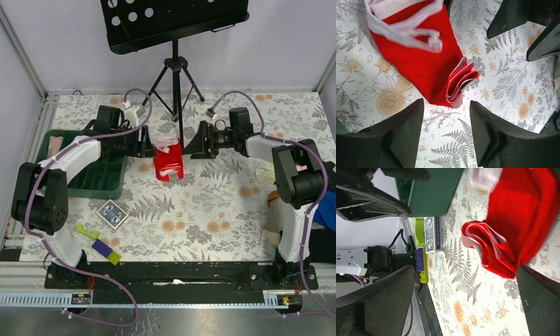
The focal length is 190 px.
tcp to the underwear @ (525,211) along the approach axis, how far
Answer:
6.8 centimeters.
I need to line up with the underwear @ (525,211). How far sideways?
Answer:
6.0 centimeters right.
